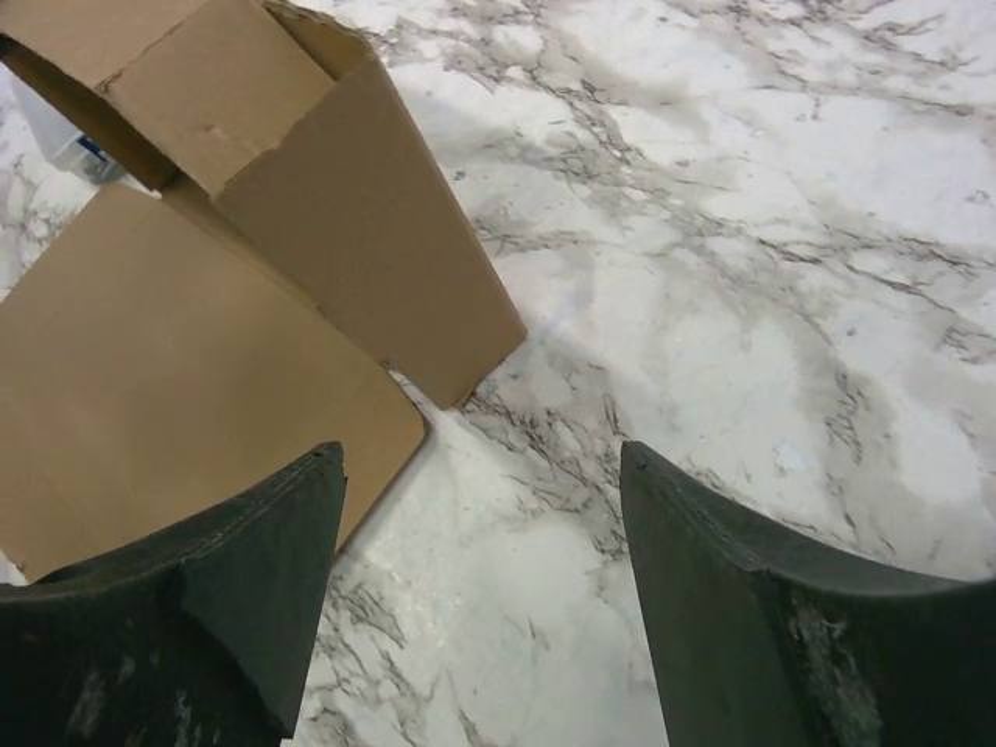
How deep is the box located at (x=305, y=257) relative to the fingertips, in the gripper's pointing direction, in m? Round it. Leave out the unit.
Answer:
0.08
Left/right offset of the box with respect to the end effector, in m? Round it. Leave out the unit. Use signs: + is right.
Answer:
-0.06
